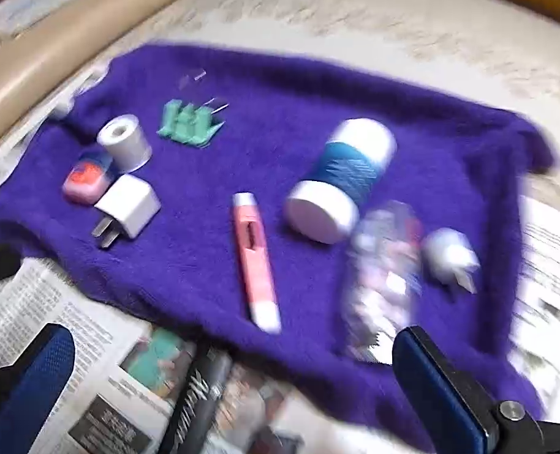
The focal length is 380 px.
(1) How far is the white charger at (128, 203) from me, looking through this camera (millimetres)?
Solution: Roughly 213 mm from the viewpoint.
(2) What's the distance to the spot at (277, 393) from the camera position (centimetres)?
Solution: Approximately 17.7 cm.
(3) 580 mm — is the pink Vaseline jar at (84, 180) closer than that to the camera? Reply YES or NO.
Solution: YES
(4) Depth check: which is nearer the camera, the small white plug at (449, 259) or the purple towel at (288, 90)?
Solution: Going with the small white plug.
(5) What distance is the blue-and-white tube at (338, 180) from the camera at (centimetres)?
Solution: 20.1 cm or so.
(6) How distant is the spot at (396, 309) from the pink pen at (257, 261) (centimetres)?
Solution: Straight line: 7.6 cm.
